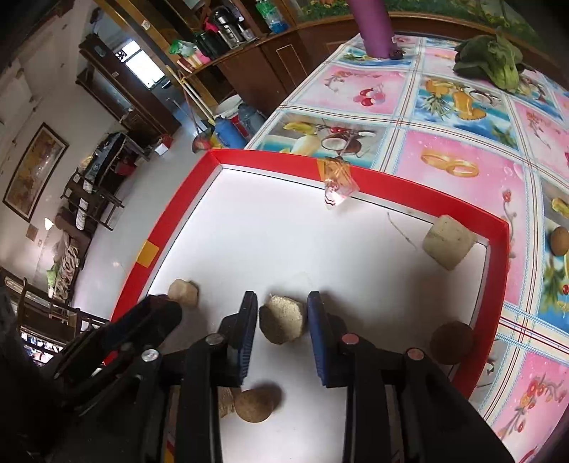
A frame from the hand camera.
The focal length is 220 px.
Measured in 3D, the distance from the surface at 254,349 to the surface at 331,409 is 6.3 cm.
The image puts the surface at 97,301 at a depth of 185.2 cm.
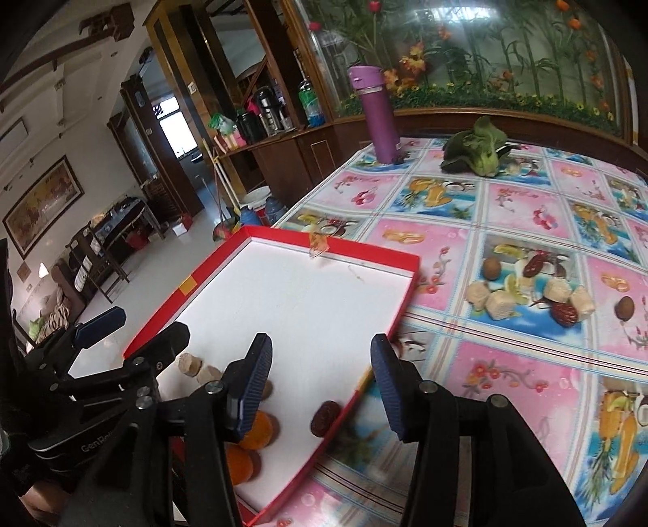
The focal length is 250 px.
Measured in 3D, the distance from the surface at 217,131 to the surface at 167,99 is 399.2 cm.
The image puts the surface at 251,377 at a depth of 8.6 cm.
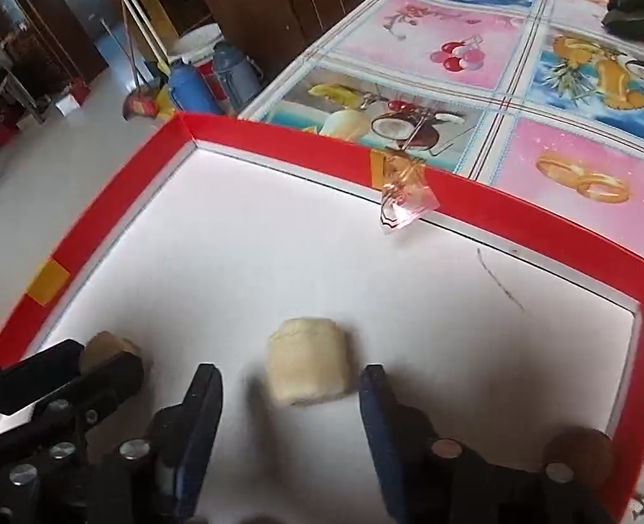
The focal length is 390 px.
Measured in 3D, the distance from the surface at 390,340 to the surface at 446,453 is 7.0 cm.
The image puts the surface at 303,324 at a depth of 13.0 cm.
